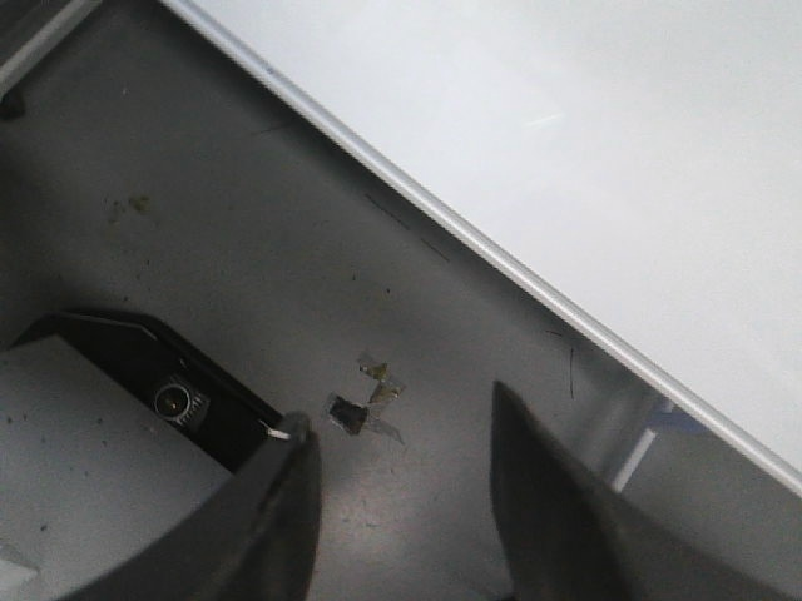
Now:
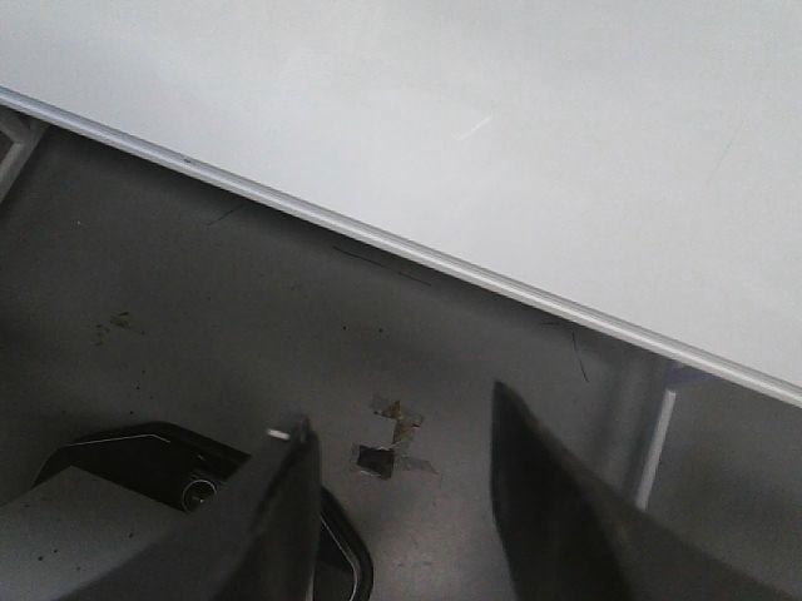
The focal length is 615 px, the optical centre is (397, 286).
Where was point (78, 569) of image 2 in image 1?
[42, 441]
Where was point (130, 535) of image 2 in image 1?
[99, 420]
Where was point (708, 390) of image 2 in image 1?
[686, 441]
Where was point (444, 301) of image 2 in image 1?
[459, 280]
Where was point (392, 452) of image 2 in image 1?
[366, 411]
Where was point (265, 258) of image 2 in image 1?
[296, 186]
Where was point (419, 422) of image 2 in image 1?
[400, 390]
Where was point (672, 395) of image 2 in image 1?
[651, 435]
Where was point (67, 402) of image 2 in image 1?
[65, 270]
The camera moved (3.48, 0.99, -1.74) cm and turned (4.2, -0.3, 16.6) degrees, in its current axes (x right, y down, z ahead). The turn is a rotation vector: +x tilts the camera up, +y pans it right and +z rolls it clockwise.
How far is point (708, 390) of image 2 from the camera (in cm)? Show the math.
Same point in image 1: (686, 441)
Lens distortion: small
With the camera's turn undone = (686, 441) rotated by (-4.2, 0.3, -16.6) degrees = (734, 398)
Parallax in x = 734 - 708 = 26 px
Pixels from centre = 734 - 397 = 337 px
Depth = (focal length × move right - pixels from centre × move ahead) / parallax = (615 × 3.48 - 337 × (-1.74)) / 26 = (2140.2 - (-586.38)) / 26 = 2726.58 / 26 = 104.9 cm
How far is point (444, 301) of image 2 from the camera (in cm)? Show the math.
Same point in image 1: (459, 280)
Lens distortion: small
With the camera's turn undone = (459, 280) rotated by (-4.2, 0.3, -16.6) degrees = (464, 307)
Parallax in x = 464 - 444 = 20 px
Pixels from centre = 464 - 397 = 67 px
Depth = (focal length × move right - pixels from centre × move ahead) / parallax = (615 × 3.48 - 67 × (-1.74)) / 20 = (2140.2 - (-116.58)) / 20 = 2256.78 / 20 = 112.8 cm
